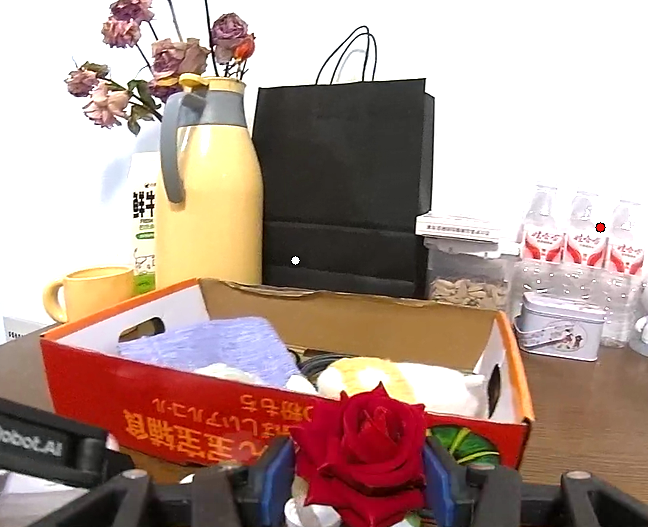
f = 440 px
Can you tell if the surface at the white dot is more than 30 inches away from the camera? no
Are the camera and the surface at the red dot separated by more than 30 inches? no
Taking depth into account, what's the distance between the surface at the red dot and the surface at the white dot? 17.3 inches
